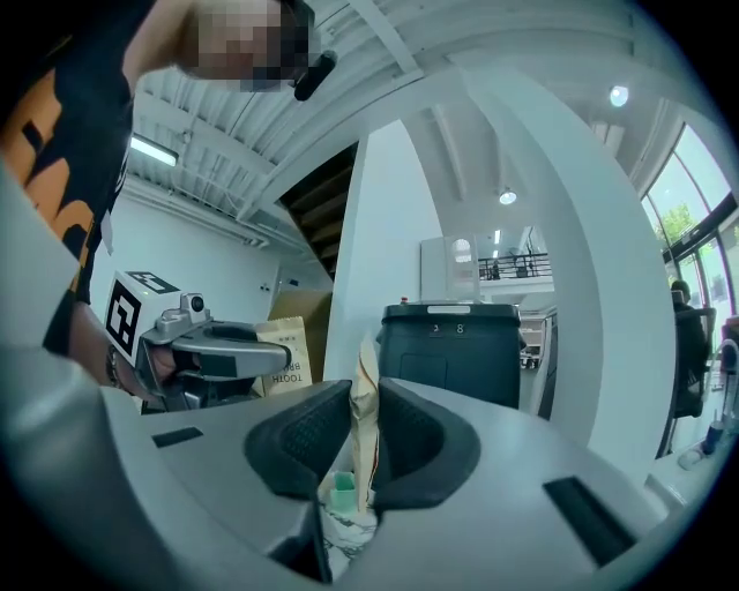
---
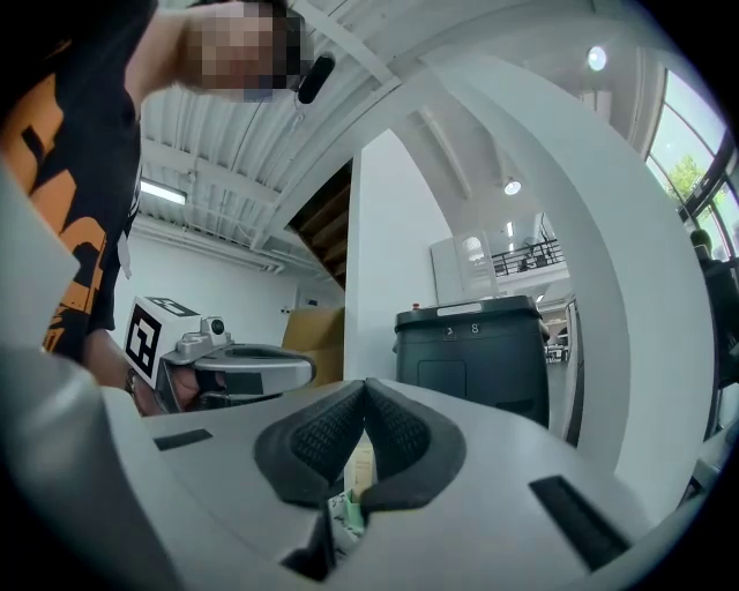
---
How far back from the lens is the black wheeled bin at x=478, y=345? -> around 46.1 cm
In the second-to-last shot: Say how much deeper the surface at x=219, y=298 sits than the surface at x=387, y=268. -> around 135.0 cm
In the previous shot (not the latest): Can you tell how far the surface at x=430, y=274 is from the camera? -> around 157.7 cm
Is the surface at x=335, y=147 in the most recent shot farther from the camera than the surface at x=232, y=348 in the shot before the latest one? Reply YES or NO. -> YES
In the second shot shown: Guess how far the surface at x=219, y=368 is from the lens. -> around 10.5 cm
